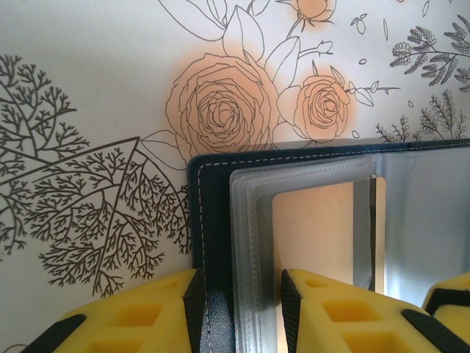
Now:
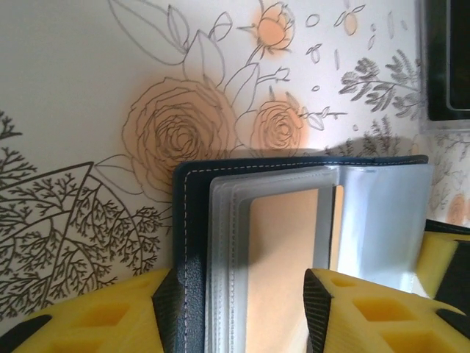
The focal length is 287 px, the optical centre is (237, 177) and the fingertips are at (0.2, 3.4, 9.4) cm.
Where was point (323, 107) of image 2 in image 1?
[372, 81]
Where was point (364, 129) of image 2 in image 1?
[421, 106]
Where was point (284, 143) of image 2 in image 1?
[330, 120]
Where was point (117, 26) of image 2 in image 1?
[158, 5]
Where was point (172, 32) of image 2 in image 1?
[210, 8]
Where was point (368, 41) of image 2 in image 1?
[422, 8]
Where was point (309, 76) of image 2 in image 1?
[355, 48]
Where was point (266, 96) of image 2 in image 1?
[308, 71]
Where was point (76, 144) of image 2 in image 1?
[124, 119]
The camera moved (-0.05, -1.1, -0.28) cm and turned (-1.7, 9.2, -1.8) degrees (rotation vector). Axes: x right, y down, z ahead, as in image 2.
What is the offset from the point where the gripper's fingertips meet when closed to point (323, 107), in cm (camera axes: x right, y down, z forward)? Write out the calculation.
Same point in image 1: (372, 81)
Lens distortion: small
With the camera's turn undone = (372, 81) rotated by (1.7, -9.2, 1.8) degrees = (323, 81)
Shift in y = 81 − 107 = -26 px
Pixels from centre = 81 − 177 = -96 px
Depth = (focal length × move down − pixels from centre × move ahead) ÷ shift = (287 × (-1.1) − (-96) × (-0.28)) ÷ (-26) = (-315.7 − 26.88) ÷ (-26) = -342.58 ÷ (-26) = 13.2 cm
Right of the camera = (x − centre x) × depth ÷ focal length = (323 − 237) × 13.2 ÷ 287 = 4.0 cm
Down from the camera = (y − centre y) × depth ÷ focal length = (107 − 177) × 13.2 ÷ 287 = -3.2 cm
Offset = (right, down, depth) − fingertips = (4.0, -3.2, 13.2) − (0.2, 3.4, 9.4) = (3.8, -6.6, 3.8) cm
Between the fingers? no
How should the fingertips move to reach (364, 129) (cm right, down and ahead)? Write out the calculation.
Same point in image 1: (421, 106)
Lens distortion: small
With the camera's turn undone = (421, 106) rotated by (1.7, -9.2, 1.8) degrees = (365, 108)
Shift in y = 108 − 129 = -21 px
Pixels from centre = 108 − 177 = -69 px
Depth = (focal length × move down − pixels from centre × move ahead) ÷ shift = (287 × (-1.1) − (-69) × (-0.28)) ÷ (-21) = (-315.7 − 19.32) ÷ (-21) = -335.02 ÷ (-21) = 16.0 cm
Right of the camera = (x − centre x) × depth ÷ focal length = (364 − 237) × 16.0 ÷ 287 = 7.1 cm
Down from the camera = (y − centre y) × depth ÷ focal length = (129 − 177) × 16.0 ÷ 287 = -2.7 cm
Offset = (right, down, depth) − fingertips = (7.1, -2.7, 16.0) − (0.2, 3.4, 9.4) = (6.9, -6.1, 6.6) cm
Between the fingers? no
